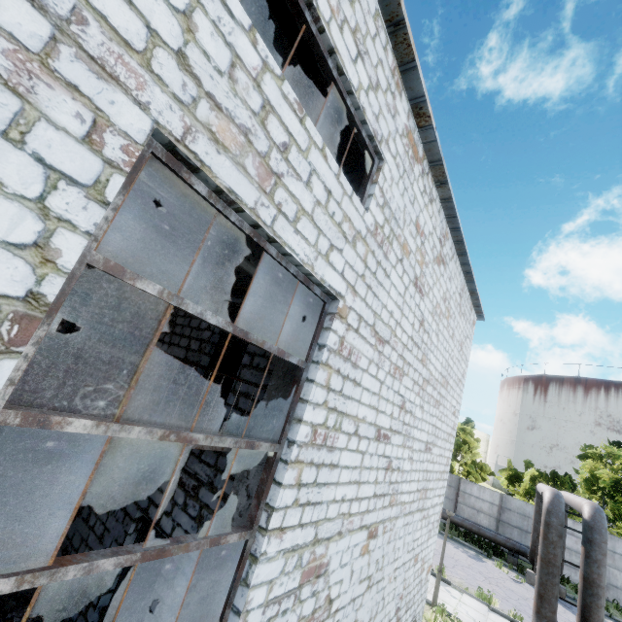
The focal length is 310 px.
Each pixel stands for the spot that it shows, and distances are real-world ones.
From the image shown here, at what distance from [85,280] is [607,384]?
314 feet

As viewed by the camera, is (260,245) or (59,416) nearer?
(59,416)

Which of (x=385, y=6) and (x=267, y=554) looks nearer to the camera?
(x=267, y=554)

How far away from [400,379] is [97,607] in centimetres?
694

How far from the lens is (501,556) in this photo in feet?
67.5

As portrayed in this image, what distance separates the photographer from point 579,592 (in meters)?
9.30

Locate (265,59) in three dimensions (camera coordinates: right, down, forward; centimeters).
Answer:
(-43, -238, 294)

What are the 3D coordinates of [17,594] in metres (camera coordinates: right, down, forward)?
(-5.52, 5.32, 5.84)

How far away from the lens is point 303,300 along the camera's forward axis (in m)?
5.03

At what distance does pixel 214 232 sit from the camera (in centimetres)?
359

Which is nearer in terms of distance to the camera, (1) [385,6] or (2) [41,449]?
(1) [385,6]

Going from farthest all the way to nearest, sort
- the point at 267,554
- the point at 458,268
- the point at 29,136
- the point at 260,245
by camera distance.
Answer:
1. the point at 458,268
2. the point at 267,554
3. the point at 260,245
4. the point at 29,136

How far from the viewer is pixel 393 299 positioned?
5.91 metres

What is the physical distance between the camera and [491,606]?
1280 cm

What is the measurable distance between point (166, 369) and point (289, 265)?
16.8 feet

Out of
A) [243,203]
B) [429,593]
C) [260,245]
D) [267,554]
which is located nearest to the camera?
[243,203]

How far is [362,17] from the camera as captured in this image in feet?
13.7

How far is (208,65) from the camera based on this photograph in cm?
249

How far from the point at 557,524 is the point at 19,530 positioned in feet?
47.9

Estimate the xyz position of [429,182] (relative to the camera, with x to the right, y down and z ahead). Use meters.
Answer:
(2.62, -2.86, 6.91)

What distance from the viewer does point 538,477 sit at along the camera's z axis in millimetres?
25828

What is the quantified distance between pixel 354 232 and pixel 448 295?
5815mm

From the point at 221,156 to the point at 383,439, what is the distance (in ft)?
18.6
